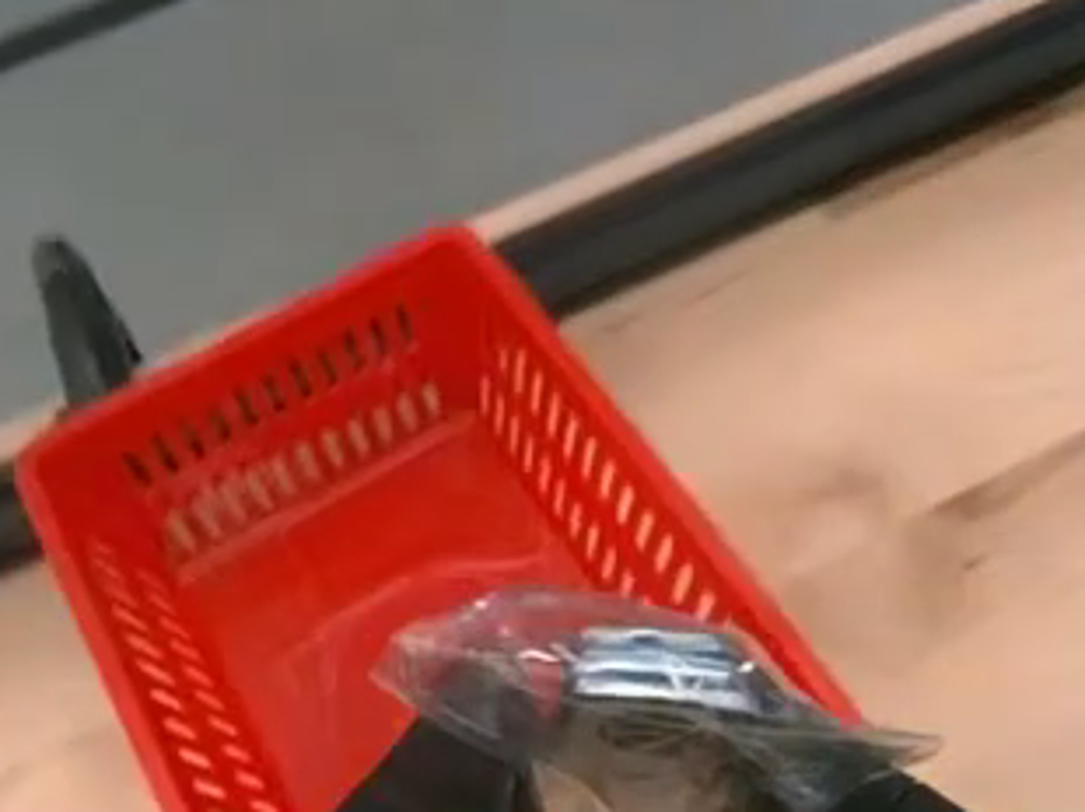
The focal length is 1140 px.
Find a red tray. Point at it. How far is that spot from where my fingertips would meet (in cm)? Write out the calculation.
Where the fingertips would meet: pixel (616, 688), depth ≈ 11.0 cm
Red tray: pixel (383, 460), depth ≈ 29.1 cm
Ahead = object depth - fingertip depth = 29.1 - 11.0 = 18.1 cm
Right of the fingertips ≈ -4.3 cm
Down from the fingertips ≈ -2.7 cm
Total distance = √(ahead² + right² + down²) = √(18.1² + (-4.3)² + (-2.7)²) = 18.8 cm
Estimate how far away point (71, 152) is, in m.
1.59
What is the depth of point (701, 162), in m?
0.31
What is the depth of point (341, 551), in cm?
28.2
